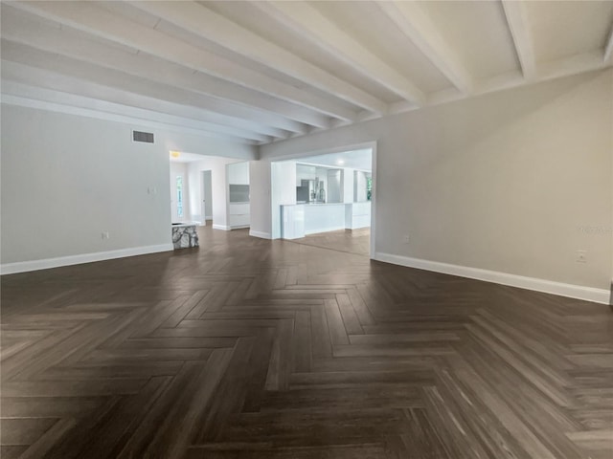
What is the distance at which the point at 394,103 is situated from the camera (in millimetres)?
4676

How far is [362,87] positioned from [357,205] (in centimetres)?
599

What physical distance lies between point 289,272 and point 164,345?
7.57ft

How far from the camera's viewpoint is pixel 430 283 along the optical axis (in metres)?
3.80

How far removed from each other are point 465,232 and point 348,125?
2755 mm

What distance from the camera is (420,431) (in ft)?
4.68

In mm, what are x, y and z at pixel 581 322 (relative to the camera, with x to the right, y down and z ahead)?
(2448, 830, 2621)

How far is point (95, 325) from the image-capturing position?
2576mm

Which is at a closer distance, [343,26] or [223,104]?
[343,26]

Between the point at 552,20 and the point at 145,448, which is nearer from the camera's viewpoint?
the point at 145,448

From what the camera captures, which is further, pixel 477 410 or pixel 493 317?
pixel 493 317

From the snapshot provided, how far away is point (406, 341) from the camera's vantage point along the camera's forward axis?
229cm

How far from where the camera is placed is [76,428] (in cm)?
144

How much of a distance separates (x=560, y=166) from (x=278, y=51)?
131 inches

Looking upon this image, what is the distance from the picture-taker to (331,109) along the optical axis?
15.1 feet

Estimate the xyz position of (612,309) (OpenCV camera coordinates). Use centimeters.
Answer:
(302, 79, 291)

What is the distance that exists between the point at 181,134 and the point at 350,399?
19.9 ft

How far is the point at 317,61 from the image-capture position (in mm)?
3246

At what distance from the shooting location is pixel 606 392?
1.70 meters

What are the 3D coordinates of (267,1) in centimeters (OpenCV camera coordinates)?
(-27, -158, 204)

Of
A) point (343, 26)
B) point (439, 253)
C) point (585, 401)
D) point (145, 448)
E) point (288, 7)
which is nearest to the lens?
point (145, 448)

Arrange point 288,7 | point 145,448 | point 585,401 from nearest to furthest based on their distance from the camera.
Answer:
point 145,448
point 585,401
point 288,7

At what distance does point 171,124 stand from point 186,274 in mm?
3329
